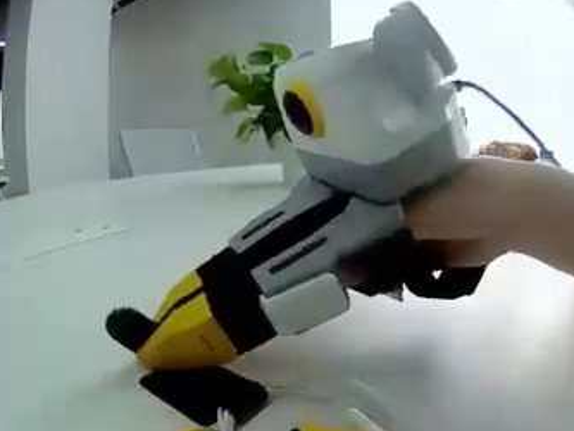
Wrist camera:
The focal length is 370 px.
distance camera pixel (68, 281)
Options: 254 millimetres | 424 millimetres
Answer: 254 millimetres
In three-dimensional space, how far apart are pixel (238, 71) and pixel (4, 80)?
Options: 2662 millimetres | 570 millimetres | 1232 millimetres | 264 millimetres
Answer: 2662 millimetres
Camera distance of pixel (168, 6)?
Options: 3000 millimetres | 679 millimetres | 6307 millimetres | 1427 millimetres
Answer: 3000 millimetres
Say the depth of pixel (238, 71).
Options: 803 millimetres | 1376 millimetres
Answer: 803 millimetres
Estimate the camera's range to pixel (14, 173).
Options: 4350 millimetres | 1108 millimetres | 2195 millimetres | 8621 millimetres
Answer: 2195 millimetres
Which is closest to the camera between pixel (4, 80) and pixel (502, 278)?
Options: pixel (502, 278) | pixel (4, 80)
Answer: pixel (502, 278)
How far off is pixel (285, 231) from whoever took this picture?
Options: 184 millimetres | 302 millimetres
Answer: 184 millimetres
